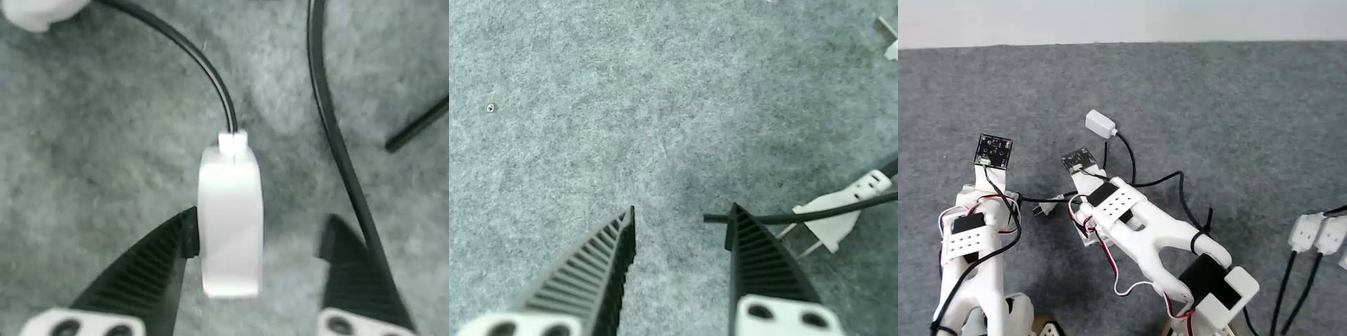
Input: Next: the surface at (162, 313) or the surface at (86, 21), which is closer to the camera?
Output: surface at (162, 313)
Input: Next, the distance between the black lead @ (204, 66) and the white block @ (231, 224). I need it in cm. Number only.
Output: 5.1
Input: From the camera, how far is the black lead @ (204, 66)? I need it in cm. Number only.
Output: 10.1
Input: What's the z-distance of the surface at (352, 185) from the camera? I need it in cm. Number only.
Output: 11.5
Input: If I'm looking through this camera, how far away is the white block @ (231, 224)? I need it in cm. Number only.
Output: 10.2
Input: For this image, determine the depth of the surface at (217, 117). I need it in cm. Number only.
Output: 11.4
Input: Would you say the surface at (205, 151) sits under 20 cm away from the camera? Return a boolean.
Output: true
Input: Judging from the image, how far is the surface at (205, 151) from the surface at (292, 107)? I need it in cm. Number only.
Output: 3.4
